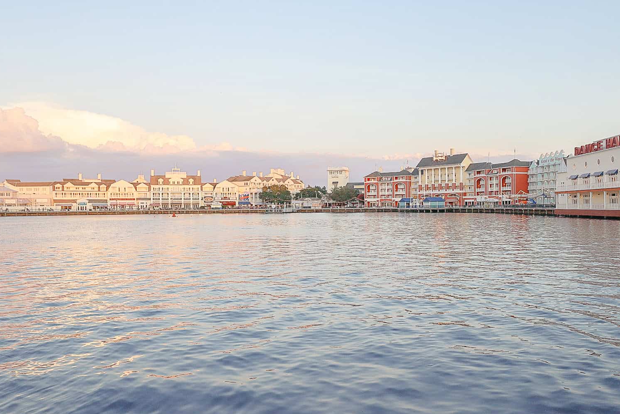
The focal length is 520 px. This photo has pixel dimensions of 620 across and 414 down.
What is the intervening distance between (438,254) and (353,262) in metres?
5.48

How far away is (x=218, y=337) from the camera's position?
11.2 m

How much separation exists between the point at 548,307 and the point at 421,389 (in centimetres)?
704

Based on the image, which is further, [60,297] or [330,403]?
[60,297]

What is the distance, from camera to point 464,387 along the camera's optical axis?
25.8 ft

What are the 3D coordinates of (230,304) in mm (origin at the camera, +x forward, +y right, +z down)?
(14770, -2215, 2724)

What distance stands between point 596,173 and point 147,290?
2605 inches

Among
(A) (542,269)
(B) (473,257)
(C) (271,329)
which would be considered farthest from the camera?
(B) (473,257)

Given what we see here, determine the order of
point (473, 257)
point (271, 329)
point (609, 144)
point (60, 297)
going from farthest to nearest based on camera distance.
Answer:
point (609, 144)
point (473, 257)
point (60, 297)
point (271, 329)

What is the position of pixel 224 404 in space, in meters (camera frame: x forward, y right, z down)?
(7.51, -1.21, 2.80)

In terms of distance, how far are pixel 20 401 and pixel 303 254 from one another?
71.2ft

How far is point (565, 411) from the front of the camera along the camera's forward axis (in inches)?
270

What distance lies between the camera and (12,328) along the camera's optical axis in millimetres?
12635

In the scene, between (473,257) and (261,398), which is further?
(473,257)

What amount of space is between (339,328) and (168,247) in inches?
1030

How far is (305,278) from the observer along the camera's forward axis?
64.7 feet

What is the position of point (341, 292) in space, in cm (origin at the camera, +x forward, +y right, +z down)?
(1620, 98, 266)

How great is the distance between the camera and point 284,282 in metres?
18.6

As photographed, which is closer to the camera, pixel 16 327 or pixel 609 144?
pixel 16 327

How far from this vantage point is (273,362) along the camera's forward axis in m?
9.38

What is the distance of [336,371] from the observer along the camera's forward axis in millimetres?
8742

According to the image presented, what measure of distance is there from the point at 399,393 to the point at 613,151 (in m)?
68.4

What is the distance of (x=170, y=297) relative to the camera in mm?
16335
